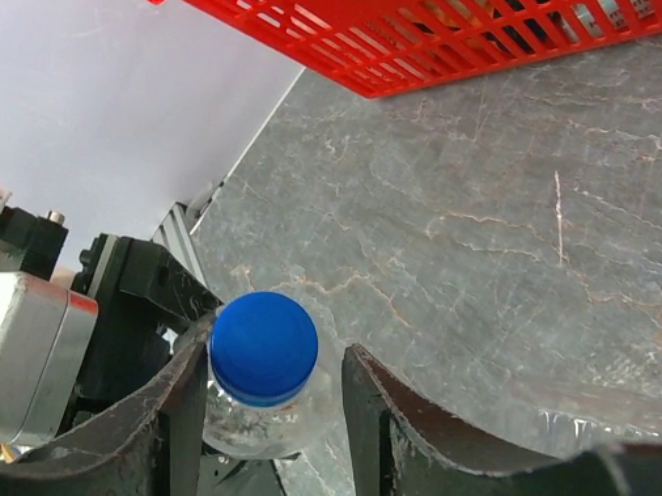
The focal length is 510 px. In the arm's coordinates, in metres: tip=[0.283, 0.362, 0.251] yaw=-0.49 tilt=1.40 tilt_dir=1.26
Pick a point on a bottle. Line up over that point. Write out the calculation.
Bottle: pixel (559, 419)
Where the gripper would land: (274, 354)
Error right in the picture ≈ 0.001 m
Error up in the picture ≈ 0.011 m (measured parallel to the ground, though from here the point appears below the landing spot)
Picture right, in the arm's axes = (cos(yaw), sin(yaw)) = (cos(-0.49), sin(-0.49)) = (0.882, -0.471)
Picture up, in the arm's axes = (-sin(yaw), cos(yaw)) = (0.471, 0.882)
Move = error right * picture right + error up * picture up = 0.001 * (0.882, -0.471) + 0.011 * (0.471, 0.882) = (0.006, 0.009) m
New position = tip + move = (0.283, 0.362) + (0.006, 0.009) = (0.289, 0.371) m
Distance to move = sqrt(0.006^2 + 0.009^2) = 0.011 m
Lined up already (within 0.02 m)? 0.011 < 0.02, so yes
